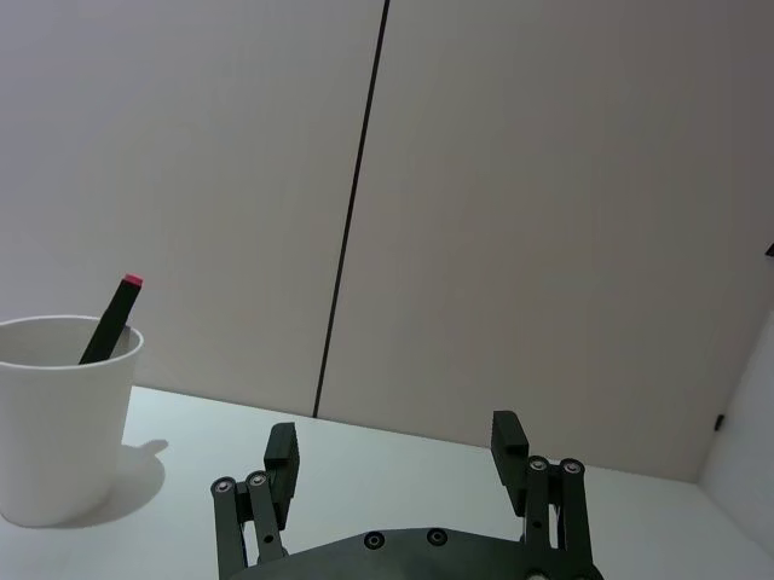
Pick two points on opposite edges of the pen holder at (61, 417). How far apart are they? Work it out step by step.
Actual size ≈ 13.5 cm
Edges: (71, 315), (71, 518)
Size in pixels = 518 - 315 = 203 px
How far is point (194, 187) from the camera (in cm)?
43.1
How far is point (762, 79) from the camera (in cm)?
38.5
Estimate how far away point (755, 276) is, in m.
0.442
